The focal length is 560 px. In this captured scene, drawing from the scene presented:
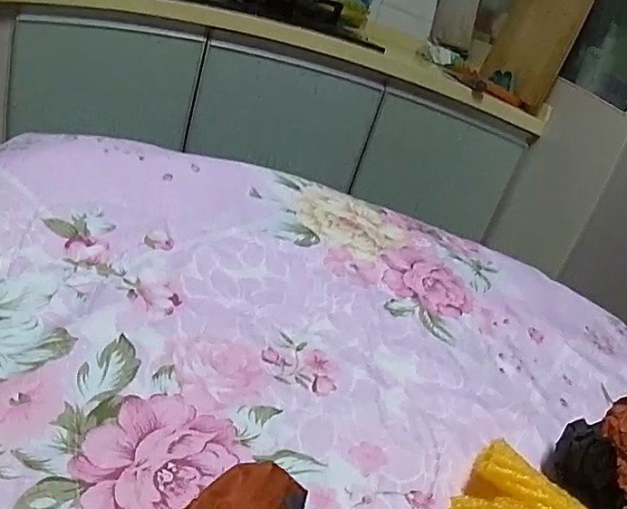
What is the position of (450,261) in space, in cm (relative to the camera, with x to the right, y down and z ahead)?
(11.7, 0.1, 46.7)

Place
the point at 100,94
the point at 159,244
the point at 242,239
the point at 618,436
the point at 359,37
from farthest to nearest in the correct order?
the point at 359,37
the point at 100,94
the point at 242,239
the point at 159,244
the point at 618,436

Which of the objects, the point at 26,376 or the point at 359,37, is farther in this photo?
the point at 359,37

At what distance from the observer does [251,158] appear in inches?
45.13

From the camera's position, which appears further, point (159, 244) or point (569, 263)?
point (569, 263)

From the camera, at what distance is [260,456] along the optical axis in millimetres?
224

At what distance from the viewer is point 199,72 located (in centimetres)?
103.3

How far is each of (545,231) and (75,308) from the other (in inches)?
43.28

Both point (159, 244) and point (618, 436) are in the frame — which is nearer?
point (618, 436)

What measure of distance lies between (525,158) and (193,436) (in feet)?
3.972

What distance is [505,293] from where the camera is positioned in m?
0.462

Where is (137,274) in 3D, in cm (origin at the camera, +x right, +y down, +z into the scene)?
(-9.8, 1.0, 30.2)

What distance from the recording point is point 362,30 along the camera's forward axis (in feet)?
5.023

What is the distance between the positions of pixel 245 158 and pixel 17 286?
0.906m

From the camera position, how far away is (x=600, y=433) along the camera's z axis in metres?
0.272

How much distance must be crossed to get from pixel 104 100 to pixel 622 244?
1080 mm

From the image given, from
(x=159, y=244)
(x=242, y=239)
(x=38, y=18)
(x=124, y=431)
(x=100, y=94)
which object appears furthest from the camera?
(x=100, y=94)

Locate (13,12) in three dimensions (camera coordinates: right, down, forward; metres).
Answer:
(-0.513, -0.496, 0.881)

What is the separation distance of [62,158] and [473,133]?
1.001 m

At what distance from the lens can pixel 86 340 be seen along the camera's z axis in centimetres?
24.4

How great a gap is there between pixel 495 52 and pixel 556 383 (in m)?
1.197

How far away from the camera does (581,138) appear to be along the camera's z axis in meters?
1.080

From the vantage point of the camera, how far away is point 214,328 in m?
0.289
